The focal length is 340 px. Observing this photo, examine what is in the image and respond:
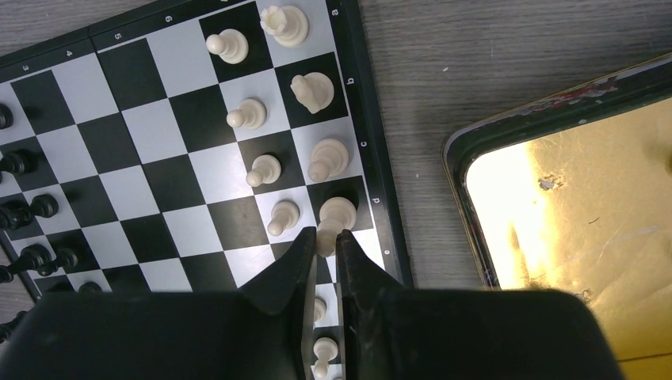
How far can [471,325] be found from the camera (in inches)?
1.24

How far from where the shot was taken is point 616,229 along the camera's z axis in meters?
0.18

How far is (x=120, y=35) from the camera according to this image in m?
0.18

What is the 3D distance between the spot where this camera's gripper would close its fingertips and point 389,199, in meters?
0.05

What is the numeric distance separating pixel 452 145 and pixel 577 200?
0.251ft

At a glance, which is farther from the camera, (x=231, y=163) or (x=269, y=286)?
(x=231, y=163)

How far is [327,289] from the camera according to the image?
0.21 m

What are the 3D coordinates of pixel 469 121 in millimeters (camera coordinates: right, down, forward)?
(73, -38, 180)

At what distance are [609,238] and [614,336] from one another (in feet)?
0.22

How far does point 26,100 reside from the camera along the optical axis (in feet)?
0.66

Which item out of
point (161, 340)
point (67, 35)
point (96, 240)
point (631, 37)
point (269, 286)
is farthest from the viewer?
point (96, 240)

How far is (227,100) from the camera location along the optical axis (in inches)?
7.14

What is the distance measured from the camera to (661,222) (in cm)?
17.7

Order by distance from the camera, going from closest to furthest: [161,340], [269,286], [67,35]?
[161,340]
[269,286]
[67,35]

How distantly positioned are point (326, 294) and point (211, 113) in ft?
0.41

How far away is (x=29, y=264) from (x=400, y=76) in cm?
26.7

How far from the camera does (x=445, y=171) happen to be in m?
0.19

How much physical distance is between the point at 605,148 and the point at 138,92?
247 millimetres

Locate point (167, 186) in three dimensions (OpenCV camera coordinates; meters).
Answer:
(-0.098, -0.005, 0.204)

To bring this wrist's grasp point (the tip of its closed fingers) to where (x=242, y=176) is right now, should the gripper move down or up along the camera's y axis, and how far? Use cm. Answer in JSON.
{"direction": "up", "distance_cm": 2.8}

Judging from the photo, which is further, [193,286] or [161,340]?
[193,286]

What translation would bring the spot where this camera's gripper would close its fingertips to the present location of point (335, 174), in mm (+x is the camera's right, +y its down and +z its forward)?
(5, -28, 28)

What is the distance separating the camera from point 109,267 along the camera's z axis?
23.2cm

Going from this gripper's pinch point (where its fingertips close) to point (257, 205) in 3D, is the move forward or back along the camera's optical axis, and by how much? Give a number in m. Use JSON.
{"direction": "forward", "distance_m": 0.049}

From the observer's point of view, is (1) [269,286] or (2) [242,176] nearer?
(1) [269,286]

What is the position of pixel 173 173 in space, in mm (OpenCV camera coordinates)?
(-93, -12, 201)

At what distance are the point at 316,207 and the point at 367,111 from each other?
0.196 ft
